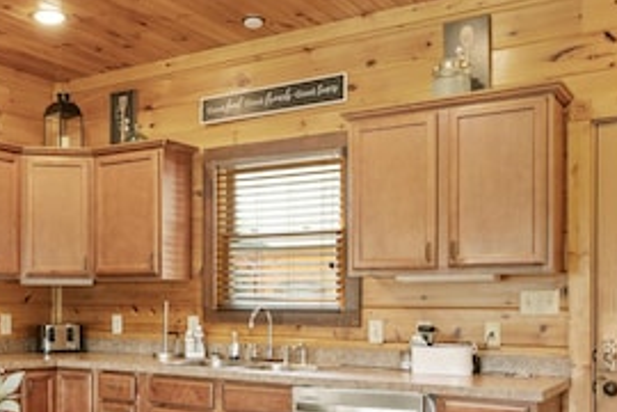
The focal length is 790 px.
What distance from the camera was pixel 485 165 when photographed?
3.69 metres

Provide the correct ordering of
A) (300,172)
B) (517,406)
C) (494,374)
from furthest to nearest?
(300,172) > (494,374) > (517,406)

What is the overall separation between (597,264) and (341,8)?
177cm

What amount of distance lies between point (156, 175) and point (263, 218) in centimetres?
67

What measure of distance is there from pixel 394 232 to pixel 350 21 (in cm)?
126

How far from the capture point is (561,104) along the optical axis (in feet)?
12.3

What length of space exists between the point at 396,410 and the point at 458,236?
84cm

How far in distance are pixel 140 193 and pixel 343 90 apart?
1.29 m

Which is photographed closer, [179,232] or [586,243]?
[586,243]

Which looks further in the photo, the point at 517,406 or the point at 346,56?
the point at 346,56

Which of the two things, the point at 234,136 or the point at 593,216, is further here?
the point at 234,136

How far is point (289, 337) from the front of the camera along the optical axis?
174 inches

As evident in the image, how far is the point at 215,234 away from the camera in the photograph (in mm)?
4721

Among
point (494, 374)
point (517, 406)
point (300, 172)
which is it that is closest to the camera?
point (517, 406)

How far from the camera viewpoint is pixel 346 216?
4.35 metres

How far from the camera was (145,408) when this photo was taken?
4.05m

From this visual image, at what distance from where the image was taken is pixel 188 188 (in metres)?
4.81

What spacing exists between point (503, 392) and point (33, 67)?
11.5 ft

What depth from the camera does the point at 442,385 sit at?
3395mm

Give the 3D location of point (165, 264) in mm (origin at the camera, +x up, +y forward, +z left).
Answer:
(-340, 4548, 834)

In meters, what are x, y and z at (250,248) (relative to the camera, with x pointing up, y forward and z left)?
(-0.25, 4.66, 0.35)

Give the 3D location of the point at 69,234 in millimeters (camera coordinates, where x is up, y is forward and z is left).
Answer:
(-170, 4666, 1446)

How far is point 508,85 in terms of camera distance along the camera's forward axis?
4.00m
